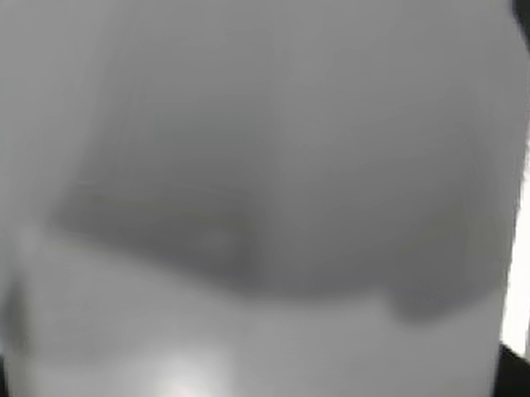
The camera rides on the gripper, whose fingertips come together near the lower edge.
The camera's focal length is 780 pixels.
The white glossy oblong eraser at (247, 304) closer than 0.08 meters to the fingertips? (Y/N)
Y
